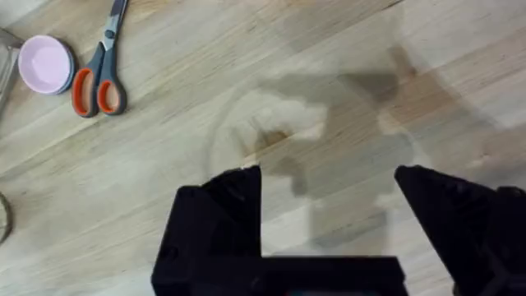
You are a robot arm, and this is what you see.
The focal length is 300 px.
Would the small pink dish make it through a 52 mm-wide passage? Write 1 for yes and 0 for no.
0

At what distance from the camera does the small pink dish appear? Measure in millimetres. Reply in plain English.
The small pink dish appears at a camera distance of 422 mm.

